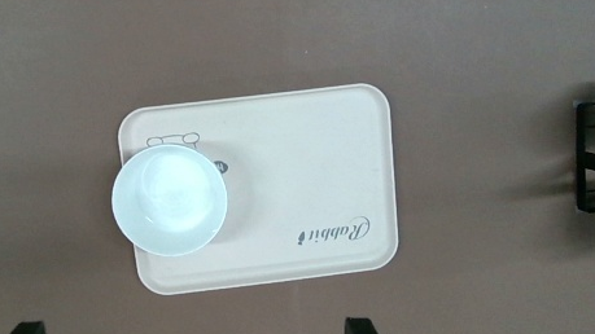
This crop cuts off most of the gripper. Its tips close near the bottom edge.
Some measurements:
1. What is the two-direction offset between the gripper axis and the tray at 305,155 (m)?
Right by 0.096 m, up by 0.006 m
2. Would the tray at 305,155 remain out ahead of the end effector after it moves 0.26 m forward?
Yes
